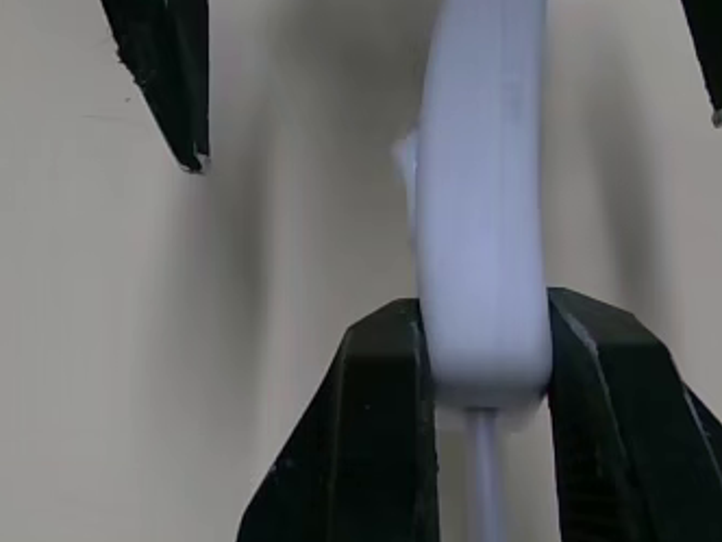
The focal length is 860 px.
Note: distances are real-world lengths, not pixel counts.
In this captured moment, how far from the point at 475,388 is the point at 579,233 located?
4.42 inches

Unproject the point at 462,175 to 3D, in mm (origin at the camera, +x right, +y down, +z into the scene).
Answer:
(11, -10, 92)

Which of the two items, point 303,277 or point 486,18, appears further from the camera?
point 303,277

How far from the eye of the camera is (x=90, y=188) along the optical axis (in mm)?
179

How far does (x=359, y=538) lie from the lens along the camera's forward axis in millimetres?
63

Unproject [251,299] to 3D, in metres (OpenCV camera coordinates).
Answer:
(-0.022, 0.006, 0.172)

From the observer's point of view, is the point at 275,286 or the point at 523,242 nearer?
the point at 523,242

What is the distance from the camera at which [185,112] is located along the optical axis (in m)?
0.11

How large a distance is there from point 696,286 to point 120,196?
0.408 feet

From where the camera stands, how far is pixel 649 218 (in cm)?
19.2

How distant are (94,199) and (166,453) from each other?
2.19 inches

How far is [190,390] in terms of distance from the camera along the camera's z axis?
162mm

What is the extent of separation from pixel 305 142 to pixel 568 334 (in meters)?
0.12

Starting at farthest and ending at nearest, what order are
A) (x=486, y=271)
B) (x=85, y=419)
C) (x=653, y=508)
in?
(x=85, y=419), (x=486, y=271), (x=653, y=508)

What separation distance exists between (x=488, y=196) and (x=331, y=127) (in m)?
0.11

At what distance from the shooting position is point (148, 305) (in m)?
0.17

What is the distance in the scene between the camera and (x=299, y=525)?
6.6 cm

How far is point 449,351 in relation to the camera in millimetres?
84

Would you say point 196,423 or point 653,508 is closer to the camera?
point 653,508

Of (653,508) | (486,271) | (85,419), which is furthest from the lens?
(85,419)

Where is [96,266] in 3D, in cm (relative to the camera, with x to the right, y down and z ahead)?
(-5.2, -0.1, 17.1)

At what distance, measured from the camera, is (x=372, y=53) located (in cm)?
20.4
